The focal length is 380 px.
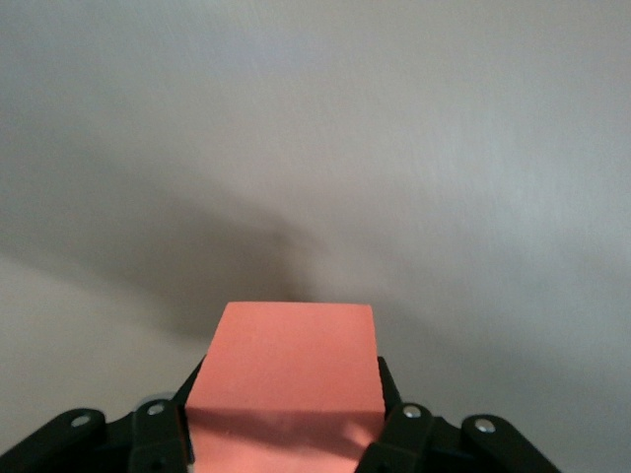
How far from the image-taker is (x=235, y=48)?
17.2 centimetres

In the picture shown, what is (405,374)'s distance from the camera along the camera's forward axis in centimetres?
23.6

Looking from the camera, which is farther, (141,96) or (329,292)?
(329,292)

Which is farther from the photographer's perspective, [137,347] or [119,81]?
[137,347]

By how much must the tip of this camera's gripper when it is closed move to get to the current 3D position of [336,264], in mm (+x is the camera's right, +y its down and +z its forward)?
(20, -49, 45)

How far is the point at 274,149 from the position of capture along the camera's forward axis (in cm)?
18.8

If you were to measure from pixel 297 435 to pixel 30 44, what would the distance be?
0.198 m

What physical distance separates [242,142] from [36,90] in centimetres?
9.6

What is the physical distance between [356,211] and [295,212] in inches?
1.25

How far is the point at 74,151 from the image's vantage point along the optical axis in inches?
7.27

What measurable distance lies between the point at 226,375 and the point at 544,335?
200 mm

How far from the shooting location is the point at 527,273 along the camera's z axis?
21.6 cm

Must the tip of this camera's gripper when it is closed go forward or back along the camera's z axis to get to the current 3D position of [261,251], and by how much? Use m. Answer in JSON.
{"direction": "forward", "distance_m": 0.041}

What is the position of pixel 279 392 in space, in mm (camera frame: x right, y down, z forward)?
(-12, 46, 115)

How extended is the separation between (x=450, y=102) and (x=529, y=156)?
51 millimetres

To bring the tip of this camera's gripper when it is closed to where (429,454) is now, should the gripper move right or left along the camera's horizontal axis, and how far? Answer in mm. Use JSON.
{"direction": "right", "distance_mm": 40}

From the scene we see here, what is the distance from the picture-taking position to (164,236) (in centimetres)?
20.1

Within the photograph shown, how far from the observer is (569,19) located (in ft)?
0.569

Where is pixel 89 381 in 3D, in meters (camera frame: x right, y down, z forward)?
(-0.139, 0.086, 0.230)

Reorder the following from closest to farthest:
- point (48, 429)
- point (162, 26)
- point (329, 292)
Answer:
point (48, 429), point (162, 26), point (329, 292)

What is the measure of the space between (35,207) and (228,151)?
0.341ft

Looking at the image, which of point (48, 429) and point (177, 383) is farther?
point (177, 383)

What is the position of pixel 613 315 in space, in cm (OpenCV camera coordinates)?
(17.7, 4.5, 22.8)

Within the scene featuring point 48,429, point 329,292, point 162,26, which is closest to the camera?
point 48,429

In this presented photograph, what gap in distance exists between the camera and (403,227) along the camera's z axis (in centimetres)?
20.4

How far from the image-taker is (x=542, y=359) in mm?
236

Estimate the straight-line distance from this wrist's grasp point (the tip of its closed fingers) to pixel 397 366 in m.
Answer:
0.092
